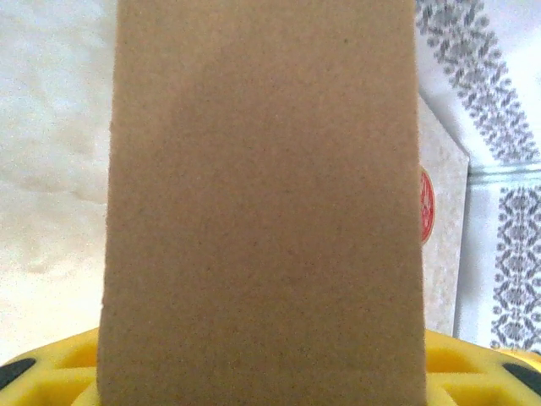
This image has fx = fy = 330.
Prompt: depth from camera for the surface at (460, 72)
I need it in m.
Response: Roughly 0.470 metres from the viewpoint.

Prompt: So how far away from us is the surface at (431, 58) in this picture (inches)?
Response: About 18.1 inches from the camera.

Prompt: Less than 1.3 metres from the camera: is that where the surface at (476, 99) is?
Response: Yes

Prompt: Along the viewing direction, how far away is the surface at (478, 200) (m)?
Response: About 0.688 metres from the camera.

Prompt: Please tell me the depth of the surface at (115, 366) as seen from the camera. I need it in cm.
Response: The depth is 5.4 centimetres.

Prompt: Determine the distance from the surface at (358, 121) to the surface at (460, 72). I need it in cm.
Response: I'd say 51.9 centimetres.

